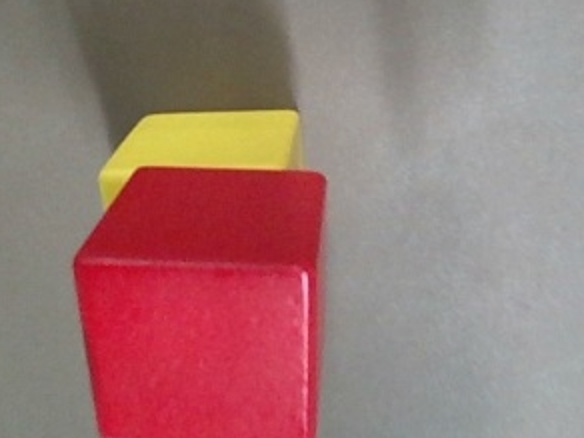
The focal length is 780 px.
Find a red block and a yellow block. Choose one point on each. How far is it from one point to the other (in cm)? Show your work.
Red block: at (199, 305), depth: about 16.1 cm
Yellow block: at (209, 139), depth: about 22.2 cm
Gap across the image: about 4.2 cm
Depth gap = 22.2 - 16.1 = 6.1 cm
Straight-line distance = sqrt(gap across the image^2 + depth gap^2) = sqrt(4.2^2 + 6.1^2) = 7.4 cm
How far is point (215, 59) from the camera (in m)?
0.237
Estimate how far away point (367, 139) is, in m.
0.249
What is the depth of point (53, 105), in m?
0.243
